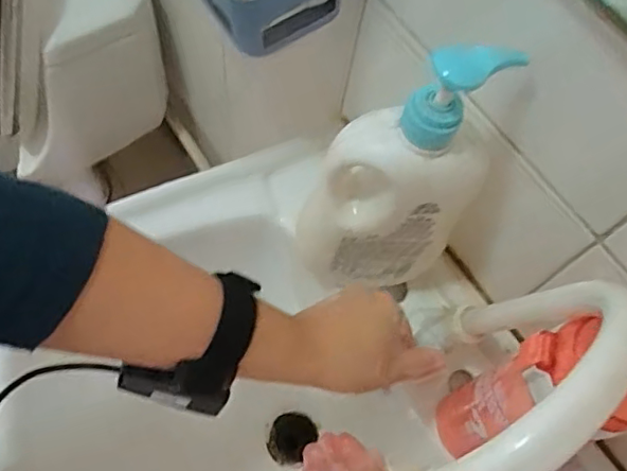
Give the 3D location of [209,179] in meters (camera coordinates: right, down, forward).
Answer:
(-0.099, -0.053, 0.577)

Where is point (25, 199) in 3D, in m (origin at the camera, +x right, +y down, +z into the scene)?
(-0.130, -0.016, 0.272)

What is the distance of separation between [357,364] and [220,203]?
0.259 meters

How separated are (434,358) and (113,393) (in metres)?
0.326

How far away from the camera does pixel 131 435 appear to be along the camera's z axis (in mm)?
587

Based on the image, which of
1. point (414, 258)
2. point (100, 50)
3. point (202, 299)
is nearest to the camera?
point (202, 299)

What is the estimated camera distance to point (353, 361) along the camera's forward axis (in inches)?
14.62

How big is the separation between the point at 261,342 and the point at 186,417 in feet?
1.012

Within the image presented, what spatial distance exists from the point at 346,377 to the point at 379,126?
15.8 centimetres

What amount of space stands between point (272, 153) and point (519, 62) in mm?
289

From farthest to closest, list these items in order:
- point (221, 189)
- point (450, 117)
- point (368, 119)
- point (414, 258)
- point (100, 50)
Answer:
point (100, 50)
point (221, 189)
point (414, 258)
point (368, 119)
point (450, 117)

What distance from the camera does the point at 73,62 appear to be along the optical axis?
895mm

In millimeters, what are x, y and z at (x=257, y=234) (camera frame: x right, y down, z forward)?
(-53, -1, 583)

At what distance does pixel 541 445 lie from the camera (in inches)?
9.38

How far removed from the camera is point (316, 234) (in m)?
0.497

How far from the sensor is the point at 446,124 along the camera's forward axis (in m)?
0.366

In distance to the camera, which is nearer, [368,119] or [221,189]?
[368,119]

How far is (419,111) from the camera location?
36.7 cm

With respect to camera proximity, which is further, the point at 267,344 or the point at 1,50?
the point at 1,50

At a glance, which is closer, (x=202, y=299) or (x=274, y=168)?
(x=202, y=299)

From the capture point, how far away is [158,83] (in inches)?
39.53

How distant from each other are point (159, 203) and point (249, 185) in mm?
87

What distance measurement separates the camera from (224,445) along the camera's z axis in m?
0.615
